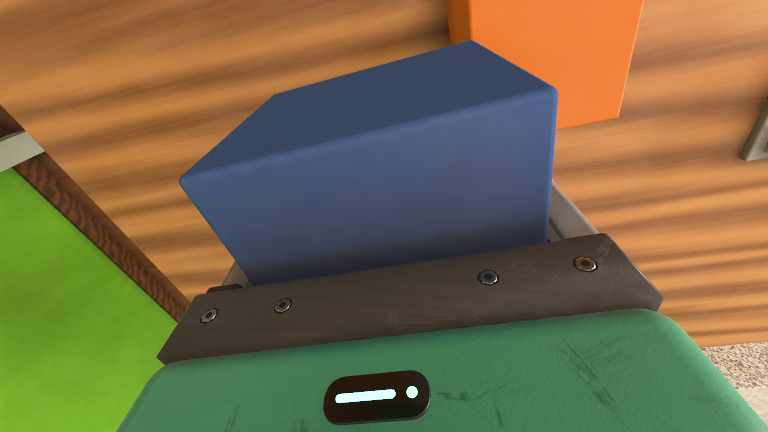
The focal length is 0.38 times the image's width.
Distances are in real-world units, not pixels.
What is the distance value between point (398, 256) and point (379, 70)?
81mm

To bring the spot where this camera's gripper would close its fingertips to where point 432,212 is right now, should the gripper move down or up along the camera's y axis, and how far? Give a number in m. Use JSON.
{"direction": "down", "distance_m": 0.018}

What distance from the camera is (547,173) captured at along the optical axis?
7.7 cm

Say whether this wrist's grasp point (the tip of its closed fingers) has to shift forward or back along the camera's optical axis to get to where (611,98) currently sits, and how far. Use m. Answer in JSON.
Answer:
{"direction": "forward", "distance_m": 0.040}

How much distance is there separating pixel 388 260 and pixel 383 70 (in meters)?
0.080

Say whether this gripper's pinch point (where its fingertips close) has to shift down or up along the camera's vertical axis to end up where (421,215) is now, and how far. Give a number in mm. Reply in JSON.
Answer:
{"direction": "down", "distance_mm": 19}

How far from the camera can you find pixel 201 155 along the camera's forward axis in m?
0.337

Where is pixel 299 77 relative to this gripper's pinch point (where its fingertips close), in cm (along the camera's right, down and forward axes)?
(-8.4, -11.0, 12.3)

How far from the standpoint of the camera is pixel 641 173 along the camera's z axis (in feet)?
1.109

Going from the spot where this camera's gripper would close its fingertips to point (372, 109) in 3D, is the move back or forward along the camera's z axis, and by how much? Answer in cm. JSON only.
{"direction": "back", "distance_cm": 7.8}

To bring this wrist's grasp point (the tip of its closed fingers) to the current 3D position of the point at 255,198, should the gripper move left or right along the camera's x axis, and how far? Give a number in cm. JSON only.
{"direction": "left", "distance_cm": 4.0}

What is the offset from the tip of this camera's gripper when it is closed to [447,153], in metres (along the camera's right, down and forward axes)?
(0.009, 0.004, -0.089)

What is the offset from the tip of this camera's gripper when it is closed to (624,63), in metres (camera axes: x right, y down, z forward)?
(0.143, -0.076, 0.027)

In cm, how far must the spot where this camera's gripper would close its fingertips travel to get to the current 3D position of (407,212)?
8.1

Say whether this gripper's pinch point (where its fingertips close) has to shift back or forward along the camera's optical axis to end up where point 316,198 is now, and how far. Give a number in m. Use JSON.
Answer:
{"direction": "back", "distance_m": 0.081}

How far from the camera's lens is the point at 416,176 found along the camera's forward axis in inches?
3.07

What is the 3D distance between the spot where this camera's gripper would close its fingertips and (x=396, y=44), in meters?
0.168

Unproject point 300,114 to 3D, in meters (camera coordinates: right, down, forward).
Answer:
(-0.028, -0.034, 0.102)

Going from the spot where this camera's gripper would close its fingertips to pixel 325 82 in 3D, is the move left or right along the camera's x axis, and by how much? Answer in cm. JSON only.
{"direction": "left", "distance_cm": 3.2}

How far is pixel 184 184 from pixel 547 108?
0.297ft
